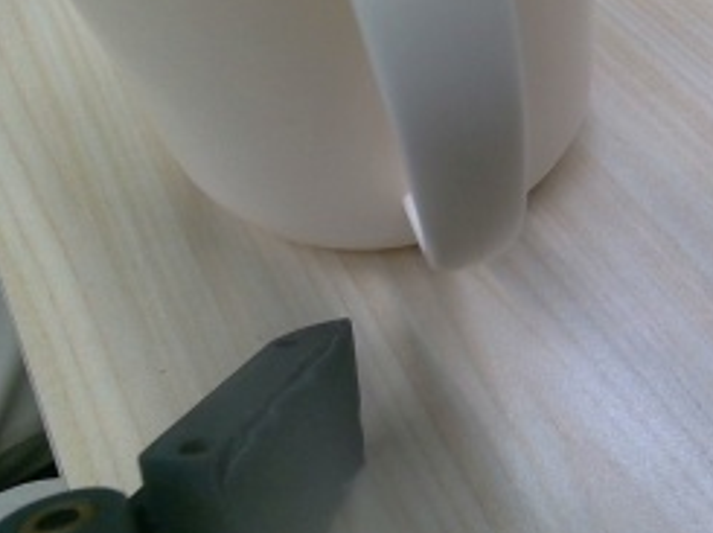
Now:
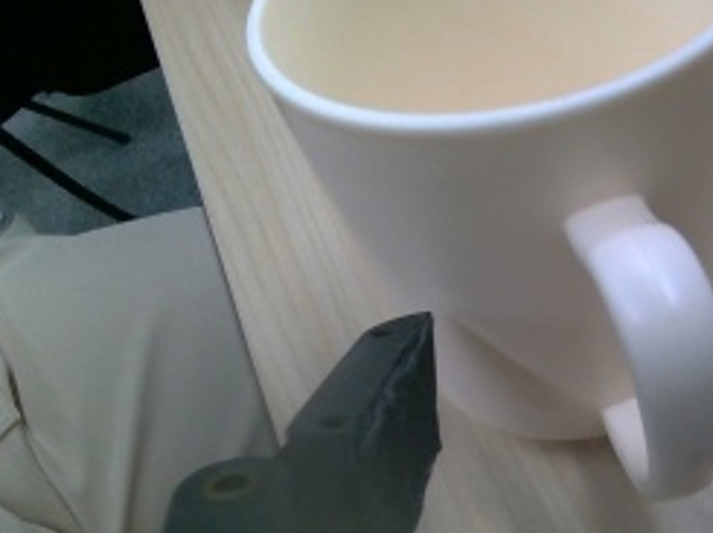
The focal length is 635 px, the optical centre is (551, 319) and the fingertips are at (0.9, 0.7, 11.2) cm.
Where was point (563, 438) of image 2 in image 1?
[366, 246]
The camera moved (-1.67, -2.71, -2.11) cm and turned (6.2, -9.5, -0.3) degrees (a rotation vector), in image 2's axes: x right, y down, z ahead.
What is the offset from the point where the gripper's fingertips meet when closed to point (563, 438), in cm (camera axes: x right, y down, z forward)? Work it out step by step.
Same point in image 1: (366, 246)
Lens distortion: small
Without the rotation = (366, 246) rotated by (-6.2, 9.5, 0.3) degrees = (477, 316)
Disparity in y = 316 - 438 = -122 px
Pixels from centre = 316 - 319 = -3 px
Depth = (focal length × move down - pixels from centre × move ahead) / disparity = (635 × (-2.71) - (-3) × (-2.11)) / (-122) = (-1720.85 - 6.33) / (-122) = -1727.18 / (-122) = 14.2 cm
Right of the camera = (x - centre x) × depth / focal length = (563 - 551) × 14.2 / 635 = 0.3 cm
Down from the camera = (y - centre y) × depth / focal length = (438 - 319) × 14.2 / 635 = 2.7 cm
From the fingertips = (right, down, depth) - fingertips = (0.3, 2.7, 14.2) - (0.9, 0.7, 11.2) = (-0.6, 2.0, 3.0) cm
Between the fingers? no
